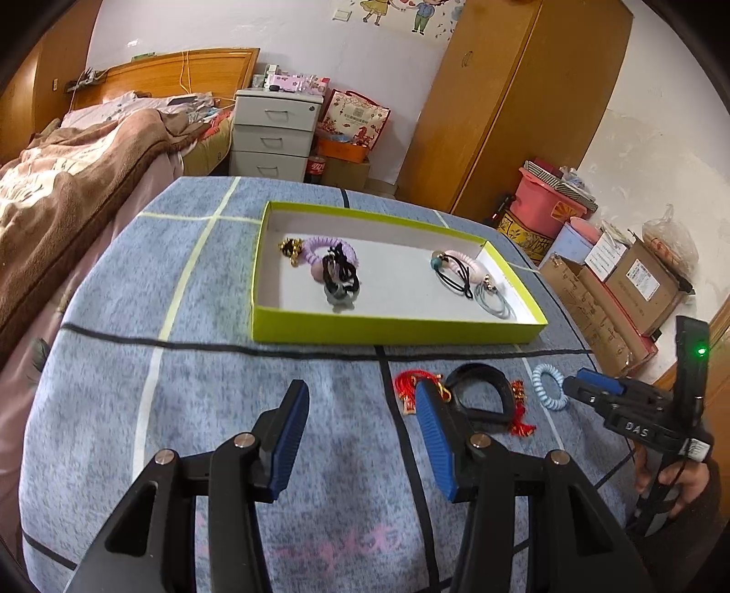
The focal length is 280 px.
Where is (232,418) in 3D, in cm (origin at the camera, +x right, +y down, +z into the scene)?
(-7.2, 5.9, 13.8)

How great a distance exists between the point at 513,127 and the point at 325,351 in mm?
1146

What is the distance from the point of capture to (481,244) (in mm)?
341

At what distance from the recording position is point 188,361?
0.496 ft

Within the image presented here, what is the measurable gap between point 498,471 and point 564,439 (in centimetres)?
21.0

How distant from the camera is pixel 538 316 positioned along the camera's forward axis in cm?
25.7

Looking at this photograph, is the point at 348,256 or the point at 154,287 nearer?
the point at 154,287

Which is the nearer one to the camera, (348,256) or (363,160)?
(348,256)

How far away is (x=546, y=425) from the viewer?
0.641 feet

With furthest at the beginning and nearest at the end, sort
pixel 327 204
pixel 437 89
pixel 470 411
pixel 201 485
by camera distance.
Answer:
pixel 437 89 → pixel 327 204 → pixel 470 411 → pixel 201 485

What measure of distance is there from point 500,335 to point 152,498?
0.263 metres

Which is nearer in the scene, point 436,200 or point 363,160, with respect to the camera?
point 436,200

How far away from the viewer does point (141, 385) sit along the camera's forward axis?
0.419 ft

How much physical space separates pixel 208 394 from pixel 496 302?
0.974ft

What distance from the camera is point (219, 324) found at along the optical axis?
0.177 metres

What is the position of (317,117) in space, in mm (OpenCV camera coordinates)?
(-193, -874, 1016)

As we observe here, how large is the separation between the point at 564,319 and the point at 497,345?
0.180 metres

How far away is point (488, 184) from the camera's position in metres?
0.983

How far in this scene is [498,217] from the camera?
106.0cm

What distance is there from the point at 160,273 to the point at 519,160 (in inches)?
48.77

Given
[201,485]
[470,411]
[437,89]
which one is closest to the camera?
[201,485]

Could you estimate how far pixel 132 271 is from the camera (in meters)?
0.180

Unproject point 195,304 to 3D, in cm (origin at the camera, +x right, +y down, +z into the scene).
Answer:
(-12.2, -0.7, 18.2)
